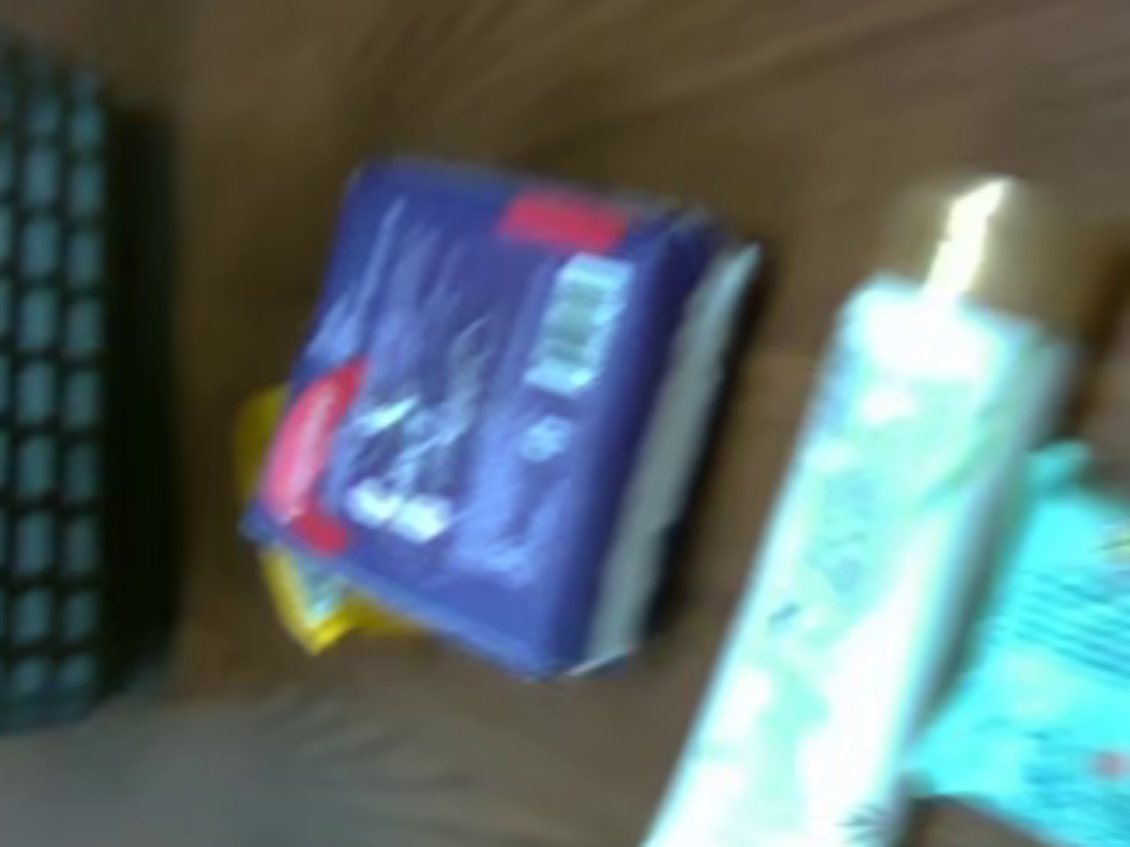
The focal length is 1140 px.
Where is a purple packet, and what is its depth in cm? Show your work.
Location: (512, 365)
Opposite edges: (427, 625), (564, 191)
Size in the image = sqrt((564 - 427)^2 + (625 - 191)^2) = 455 px
Actual size ≈ 12.3 cm
Depth = focal length * actual size / size in the image = 1140 * 12.3 / 455 = 30.8 cm
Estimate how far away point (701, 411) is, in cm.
31.1
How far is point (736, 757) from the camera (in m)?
0.293
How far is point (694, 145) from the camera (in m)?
0.346
